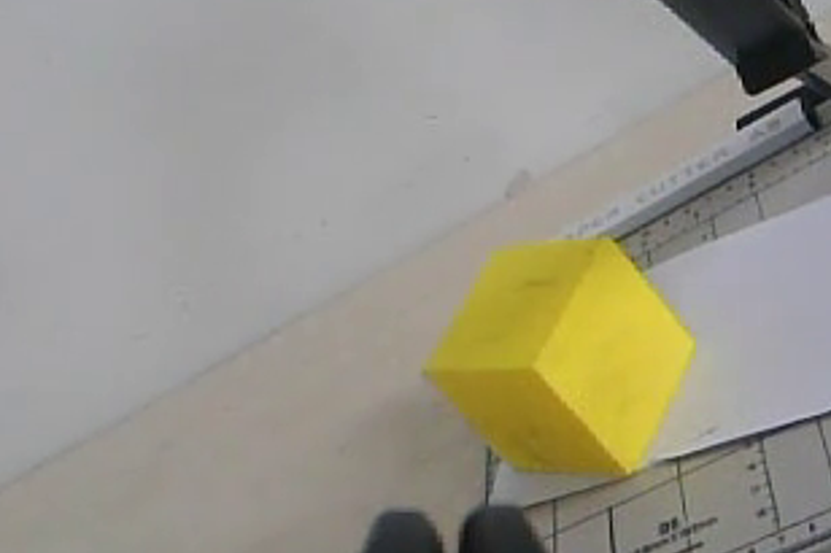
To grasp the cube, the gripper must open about 0.083 m.
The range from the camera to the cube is 0.442 m.
